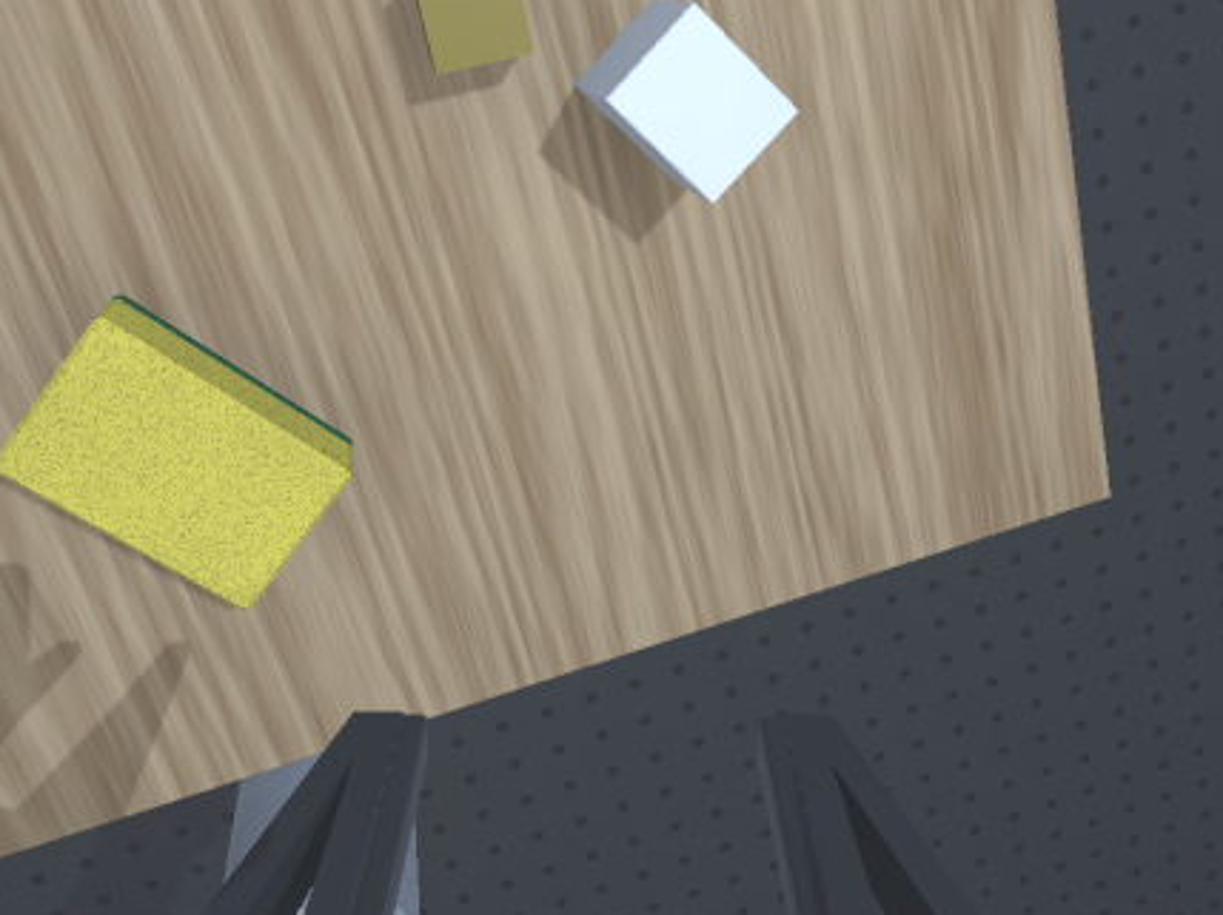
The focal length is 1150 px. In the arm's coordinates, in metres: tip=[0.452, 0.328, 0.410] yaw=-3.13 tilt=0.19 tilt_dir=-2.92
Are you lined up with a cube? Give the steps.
Cube: at (471, 12)
Going straight down, the gripper lands at: (422, 153)
Gap right in the image ≈ 0.017 m
Gap up in the image ≈ 0.051 m
Image right, in the arm's axes = (cos(yaw), sin(yaw)) = (cos(-3.13), sin(-3.13)) = (-1.000, -0.012)
Image up, in the arm's axes = (-sin(yaw), cos(yaw)) = (0.012, -1.000)
Move = gap right * image right + gap up * image up = 0.017 * (-1.000, -0.012) + 0.051 * (0.012, -1.000) = (-0.016, -0.051) m
New position = tip + move = (0.452, 0.328) + (-0.016, -0.051) = (0.436, 0.277) m
Length of the move = sqrt((-0.016)^2 + (-0.051)^2) = 0.053 m
Lined up (within 0.02 m)? 0.053 >= 0.02, so no
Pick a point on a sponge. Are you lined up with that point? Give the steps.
Sponge: at (178, 454)
Going straight down, the gripper lands at: (422, 153)
Gap right in the image ≈ -0.090 m
Gap up in the image ≈ -0.099 m
Image right, in the arm's axes = (cos(yaw), sin(yaw)) = (cos(-3.13), sin(-3.13)) = (-1.000, -0.012)
Image up, in the arm's axes = (-sin(yaw), cos(yaw)) = (0.012, -1.000)
Move = gap right * image right + gap up * image up = -0.090 * (-1.000, -0.012) + (-0.099) * (0.012, -1.000) = (0.089, 0.100) m
New position = tip + move = (0.452, 0.328) + (0.089, 0.100) = (0.541, 0.428) m
Length of the move = sqrt(0.089^2 + 0.100^2) = 0.134 m
Lined up (within 0.02 m)? 0.134 >= 0.02, so no
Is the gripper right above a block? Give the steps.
Block: at (688, 98)
Going straight down, the gripper lands at: (422, 153)
Gap right in the image ≈ 0.084 m
Gap up in the image ≈ 0.024 m
Image right, in the arm's axes = (cos(yaw), sin(yaw)) = (cos(-3.13), sin(-3.13)) = (-1.000, -0.012)
Image up, in the arm's axes = (-sin(yaw), cos(yaw)) = (0.012, -1.000)
Move = gap right * image right + gap up * image up = 0.084 * (-1.000, -0.012) + 0.024 * (0.012, -1.000) = (-0.084, -0.025) m
New position = tip + move = (0.452, 0.328) + (-0.084, -0.025) = (0.368, 0.303) m
Length of the move = sqrt((-0.084)^2 + (-0.025)^2) = 0.088 m
Lined up (within 0.02 m)? 0.088 >= 0.02, so no
